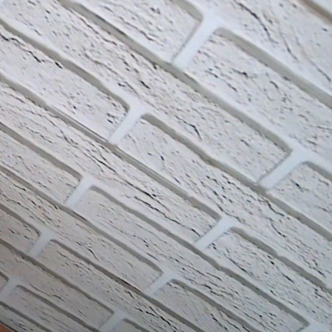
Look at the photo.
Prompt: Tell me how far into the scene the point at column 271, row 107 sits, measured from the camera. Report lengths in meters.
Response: about 0.41 m

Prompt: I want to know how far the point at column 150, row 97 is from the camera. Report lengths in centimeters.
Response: about 40 cm

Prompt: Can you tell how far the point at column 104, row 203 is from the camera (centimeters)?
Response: about 45 cm

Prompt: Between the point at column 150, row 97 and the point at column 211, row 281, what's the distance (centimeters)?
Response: about 22 cm

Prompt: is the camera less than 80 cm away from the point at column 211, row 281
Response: yep

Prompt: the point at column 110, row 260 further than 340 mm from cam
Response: yep

